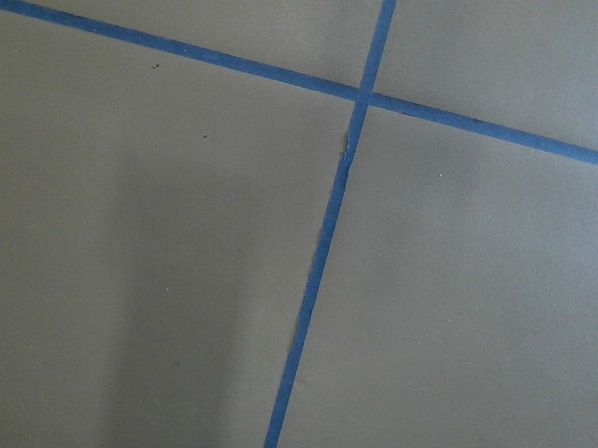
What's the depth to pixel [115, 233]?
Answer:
Its depth is about 33.7 cm.
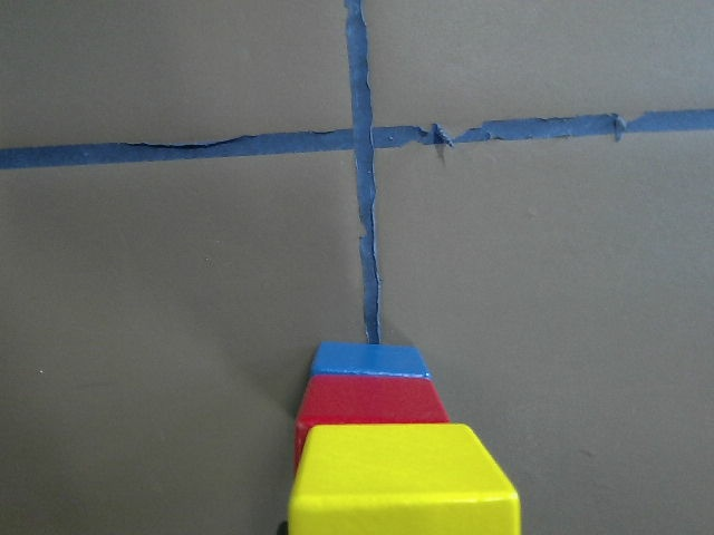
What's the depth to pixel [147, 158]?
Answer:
Its depth is about 25.2 cm.
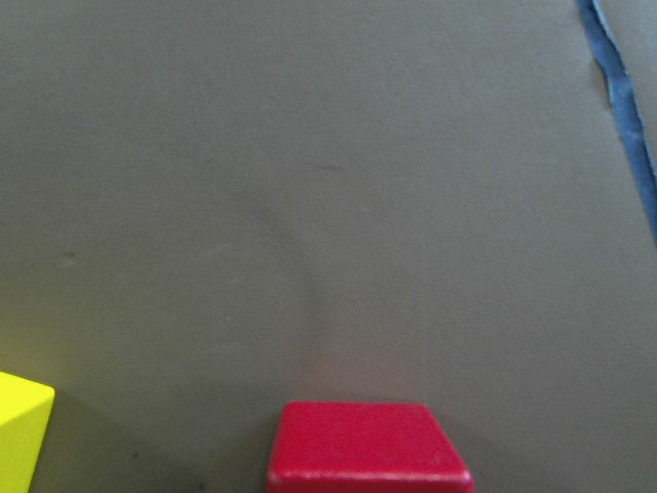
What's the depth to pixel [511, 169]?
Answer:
Its depth is about 16.2 cm.
